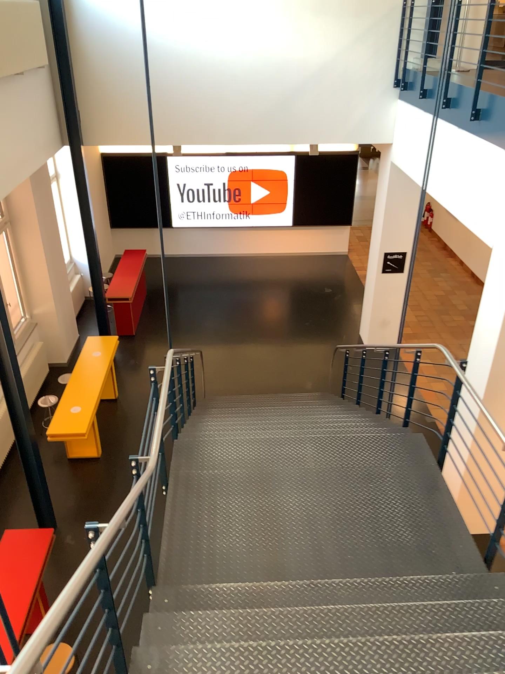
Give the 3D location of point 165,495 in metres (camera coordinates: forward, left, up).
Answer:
(4.19, 0.64, -1.24)

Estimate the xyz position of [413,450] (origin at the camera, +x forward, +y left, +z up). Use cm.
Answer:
(464, -134, -100)

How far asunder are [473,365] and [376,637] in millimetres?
1810

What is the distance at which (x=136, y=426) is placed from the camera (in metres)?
3.64

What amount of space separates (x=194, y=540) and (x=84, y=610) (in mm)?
1817

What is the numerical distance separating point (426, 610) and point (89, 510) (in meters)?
1.92

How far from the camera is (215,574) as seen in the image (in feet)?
11.6

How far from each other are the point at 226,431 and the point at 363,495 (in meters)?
1.32

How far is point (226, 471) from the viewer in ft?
14.5

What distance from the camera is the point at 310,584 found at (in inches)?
131

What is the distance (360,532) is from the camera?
3.89 m

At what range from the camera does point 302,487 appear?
14.0ft

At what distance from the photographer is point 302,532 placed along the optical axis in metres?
3.88

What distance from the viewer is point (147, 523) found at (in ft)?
11.0

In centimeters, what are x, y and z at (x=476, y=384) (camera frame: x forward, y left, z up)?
(365, -147, -36)

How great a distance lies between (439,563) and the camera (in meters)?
3.61
